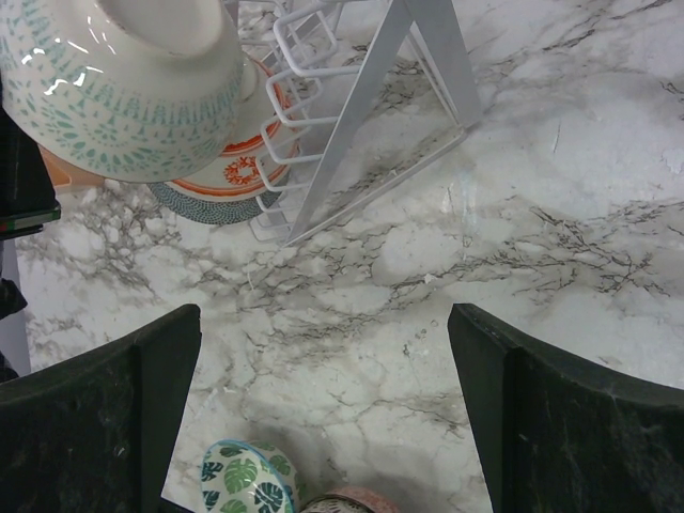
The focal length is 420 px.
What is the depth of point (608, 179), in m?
0.27
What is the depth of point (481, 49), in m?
0.30
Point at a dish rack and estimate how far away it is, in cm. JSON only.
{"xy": [425, 26], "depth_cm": 15.3}
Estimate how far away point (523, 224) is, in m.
0.30
